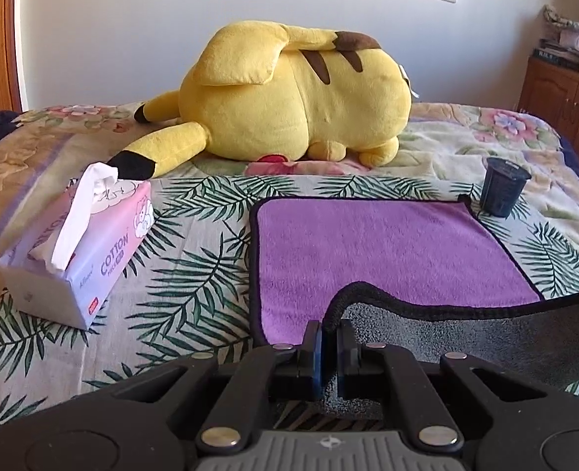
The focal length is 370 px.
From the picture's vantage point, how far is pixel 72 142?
58.1 cm

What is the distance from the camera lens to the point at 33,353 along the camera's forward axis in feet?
0.759

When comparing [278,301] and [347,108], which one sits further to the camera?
[347,108]

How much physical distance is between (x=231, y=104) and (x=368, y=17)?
120.7 cm

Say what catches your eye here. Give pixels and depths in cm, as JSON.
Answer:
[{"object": "pink tissue box", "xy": [81, 247], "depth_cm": 25.7}, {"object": "yellow plush toy", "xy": [289, 98], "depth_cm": 53.7}, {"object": "purple towel", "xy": [388, 247], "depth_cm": 36.8}, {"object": "dark blue cup", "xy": [501, 193], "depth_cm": 43.2}]

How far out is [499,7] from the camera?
130.1 centimetres

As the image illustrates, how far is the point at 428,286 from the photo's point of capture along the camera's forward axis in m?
0.320

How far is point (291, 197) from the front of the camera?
1.453 ft

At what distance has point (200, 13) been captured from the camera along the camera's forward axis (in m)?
1.308

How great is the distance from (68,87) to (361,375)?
6.041ft

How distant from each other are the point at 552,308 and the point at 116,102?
1743mm

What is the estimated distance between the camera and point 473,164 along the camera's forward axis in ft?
2.133

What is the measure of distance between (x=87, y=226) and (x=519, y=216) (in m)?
0.539

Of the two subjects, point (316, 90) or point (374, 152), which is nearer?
point (316, 90)

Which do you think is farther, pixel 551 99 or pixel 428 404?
pixel 551 99

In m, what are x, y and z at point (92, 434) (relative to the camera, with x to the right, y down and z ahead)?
(-0.040, 0.038, 0.057)

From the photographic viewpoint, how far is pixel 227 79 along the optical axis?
480 millimetres

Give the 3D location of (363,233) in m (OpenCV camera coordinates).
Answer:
(0.079, -0.002, 0.386)
